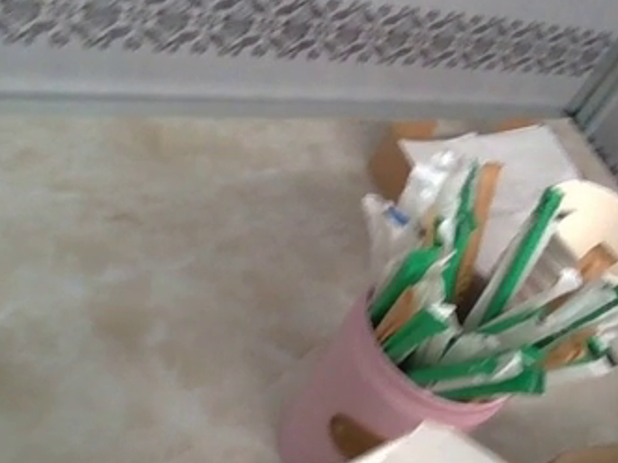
Checking: how far is point (189, 47) from my camera right now?
Answer: around 68.4 cm
Distance of point (167, 154) from the lens?
Answer: around 64.7 cm
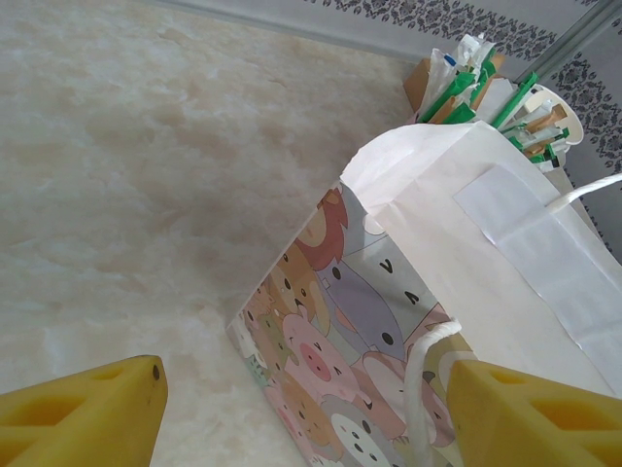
Checking: how far is point (254, 26) from my camera right now?
Answer: around 60.2 cm
Distance of point (113, 213) from the lens?
Answer: around 38.4 cm
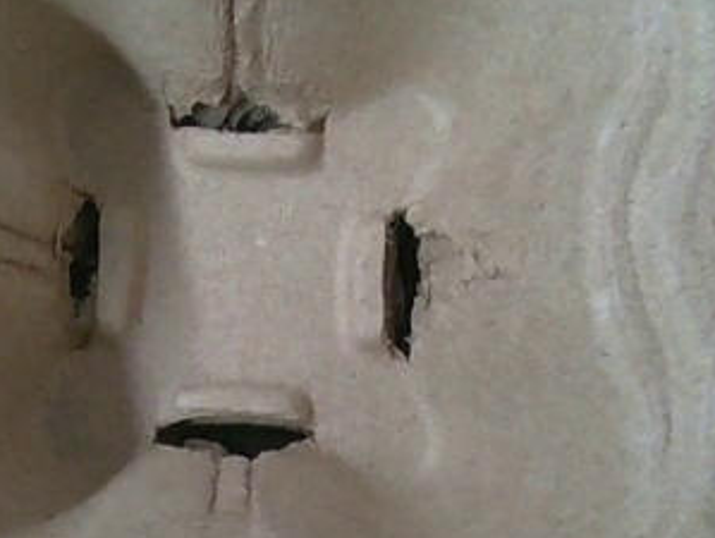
Checking: how far is point (65, 398) from my camera right now?
Answer: around 12.4 cm
Distance of point (414, 77) from the lens?
Answer: around 13.3 cm
